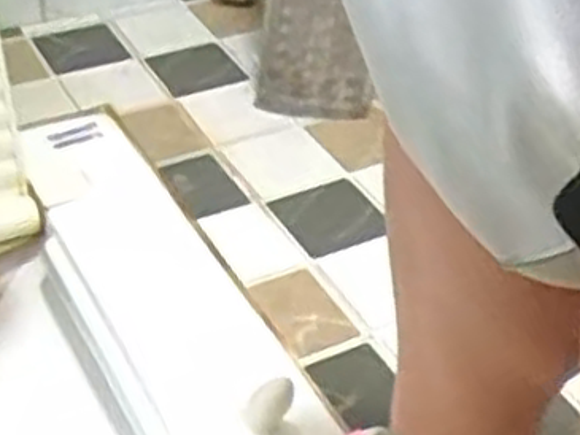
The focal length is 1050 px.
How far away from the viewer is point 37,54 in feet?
4.004

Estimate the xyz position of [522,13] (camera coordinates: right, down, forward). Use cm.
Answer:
(8.9, -7.8, 39.6)

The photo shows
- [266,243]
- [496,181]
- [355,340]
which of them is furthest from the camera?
[266,243]

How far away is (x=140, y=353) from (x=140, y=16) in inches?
21.33

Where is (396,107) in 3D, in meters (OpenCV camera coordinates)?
(0.046, -0.047, 0.446)

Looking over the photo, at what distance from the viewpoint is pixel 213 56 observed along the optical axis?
1237mm

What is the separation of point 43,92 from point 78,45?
0.346ft

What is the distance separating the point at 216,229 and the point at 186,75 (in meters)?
0.291

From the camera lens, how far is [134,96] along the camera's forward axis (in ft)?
3.803

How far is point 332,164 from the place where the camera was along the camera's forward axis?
41.64 inches

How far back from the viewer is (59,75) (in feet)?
3.909

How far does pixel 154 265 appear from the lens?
0.949 meters

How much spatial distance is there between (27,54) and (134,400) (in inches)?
19.68

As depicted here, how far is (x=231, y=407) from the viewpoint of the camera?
2.842 feet

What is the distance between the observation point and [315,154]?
3.515 feet

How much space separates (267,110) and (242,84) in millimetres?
64

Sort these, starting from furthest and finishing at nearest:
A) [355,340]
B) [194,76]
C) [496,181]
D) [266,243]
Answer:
[194,76]
[266,243]
[355,340]
[496,181]

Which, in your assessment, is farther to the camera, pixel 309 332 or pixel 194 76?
pixel 194 76

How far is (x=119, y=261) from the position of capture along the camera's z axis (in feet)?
3.152

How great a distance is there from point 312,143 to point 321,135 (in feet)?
0.057

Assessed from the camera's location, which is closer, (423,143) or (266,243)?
(423,143)

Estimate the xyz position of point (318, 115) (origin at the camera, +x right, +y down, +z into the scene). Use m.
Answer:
(0.031, -0.111, 1.130)

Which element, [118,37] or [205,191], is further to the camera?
[118,37]
